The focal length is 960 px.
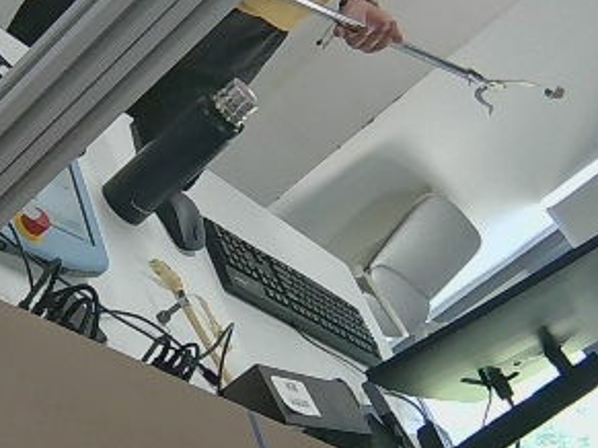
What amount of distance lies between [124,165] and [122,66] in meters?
0.815

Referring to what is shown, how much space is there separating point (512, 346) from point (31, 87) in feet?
2.846

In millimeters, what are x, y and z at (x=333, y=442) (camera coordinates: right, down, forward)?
(43, 270, 1180)

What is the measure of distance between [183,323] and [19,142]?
2.069 ft

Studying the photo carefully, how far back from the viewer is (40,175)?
0.583 m

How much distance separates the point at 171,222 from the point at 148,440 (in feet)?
2.018

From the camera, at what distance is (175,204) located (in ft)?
4.323

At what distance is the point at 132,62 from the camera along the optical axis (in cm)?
54.8

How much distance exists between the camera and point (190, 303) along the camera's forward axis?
47.80 inches

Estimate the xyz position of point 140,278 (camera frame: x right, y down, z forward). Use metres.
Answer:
(-0.192, 0.066, 1.147)

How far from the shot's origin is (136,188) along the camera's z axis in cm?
120.7

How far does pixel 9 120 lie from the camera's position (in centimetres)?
54.5

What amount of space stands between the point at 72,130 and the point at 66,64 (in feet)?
0.159

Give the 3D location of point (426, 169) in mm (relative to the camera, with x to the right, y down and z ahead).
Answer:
(350, -150, 2738)

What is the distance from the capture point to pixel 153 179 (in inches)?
47.35

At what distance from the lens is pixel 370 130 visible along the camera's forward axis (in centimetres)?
253.8

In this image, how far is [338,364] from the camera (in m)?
1.514
